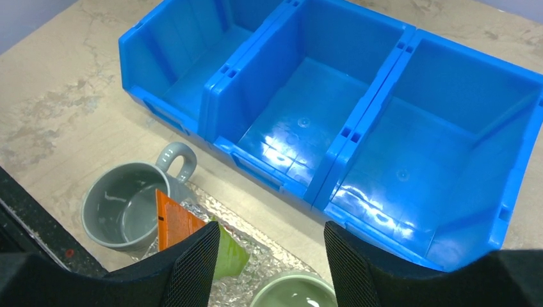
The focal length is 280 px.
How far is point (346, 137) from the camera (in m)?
0.271
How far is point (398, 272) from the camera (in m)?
0.071
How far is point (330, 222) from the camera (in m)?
0.136
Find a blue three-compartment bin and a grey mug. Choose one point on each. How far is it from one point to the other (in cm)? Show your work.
Blue three-compartment bin: pixel (374, 118), depth ≈ 27.8 cm
Grey mug: pixel (119, 204), depth ≈ 33.6 cm
Difference across the image ≈ 30.5 cm
Depth difference = 33.6 − 27.8 = 5.8 cm
Distance = √(difference across the image² + depth difference²) = √(30.5² + 5.8²) = 31.0 cm
